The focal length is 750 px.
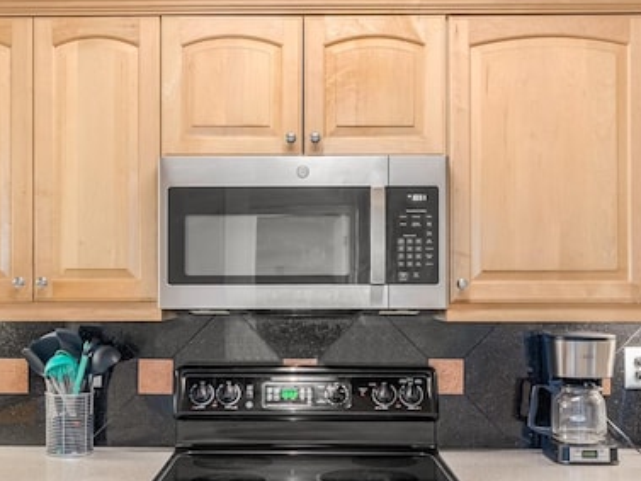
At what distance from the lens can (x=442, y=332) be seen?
7.61ft

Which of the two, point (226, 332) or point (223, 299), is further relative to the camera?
point (226, 332)

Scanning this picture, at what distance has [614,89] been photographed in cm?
205

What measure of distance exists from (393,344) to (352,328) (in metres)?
0.13

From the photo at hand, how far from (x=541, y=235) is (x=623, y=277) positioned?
0.81ft

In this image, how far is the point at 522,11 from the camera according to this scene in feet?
6.75

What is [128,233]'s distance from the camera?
2.00m

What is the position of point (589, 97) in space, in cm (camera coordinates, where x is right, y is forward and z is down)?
(72, 204, -38)

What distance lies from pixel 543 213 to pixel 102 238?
118 centimetres

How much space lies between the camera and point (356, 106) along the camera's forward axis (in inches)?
80.1

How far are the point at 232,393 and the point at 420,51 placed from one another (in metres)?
1.11

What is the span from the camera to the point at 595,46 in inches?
81.0

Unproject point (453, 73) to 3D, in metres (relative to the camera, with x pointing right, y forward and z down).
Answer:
(0.35, 2.04, -0.44)

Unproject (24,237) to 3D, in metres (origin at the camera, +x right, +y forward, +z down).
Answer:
(-0.80, 1.99, -0.01)

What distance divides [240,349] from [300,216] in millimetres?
555

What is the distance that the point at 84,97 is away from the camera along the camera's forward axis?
6.64 feet

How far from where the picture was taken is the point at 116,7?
80.1 inches

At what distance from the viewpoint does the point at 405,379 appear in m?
2.20

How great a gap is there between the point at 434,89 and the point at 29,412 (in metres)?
1.56
